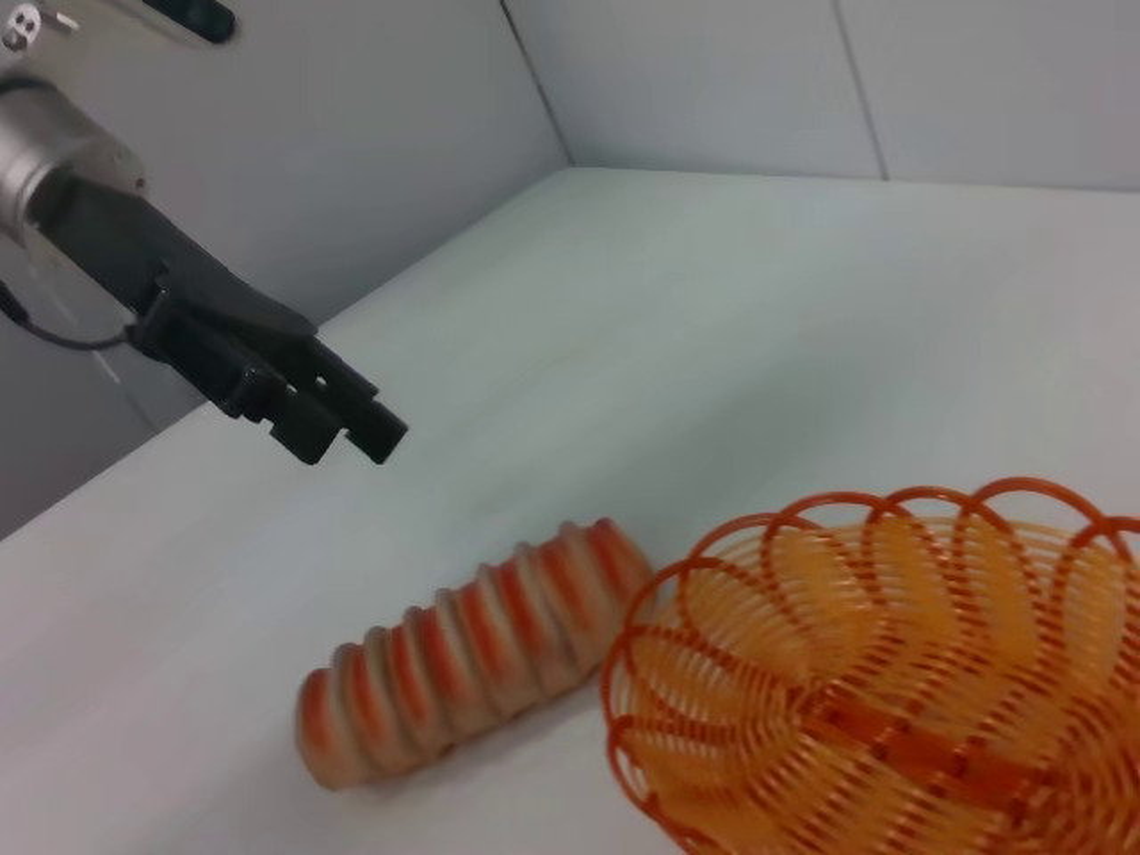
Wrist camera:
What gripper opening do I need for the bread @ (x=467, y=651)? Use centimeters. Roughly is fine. ~6 centimeters
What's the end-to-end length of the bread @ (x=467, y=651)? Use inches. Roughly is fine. ~6 inches
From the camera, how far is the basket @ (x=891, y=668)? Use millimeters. ~329 millimeters
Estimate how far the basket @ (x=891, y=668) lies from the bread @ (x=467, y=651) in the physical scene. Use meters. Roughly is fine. ~0.15 meters
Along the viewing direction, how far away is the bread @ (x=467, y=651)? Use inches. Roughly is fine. ~15 inches
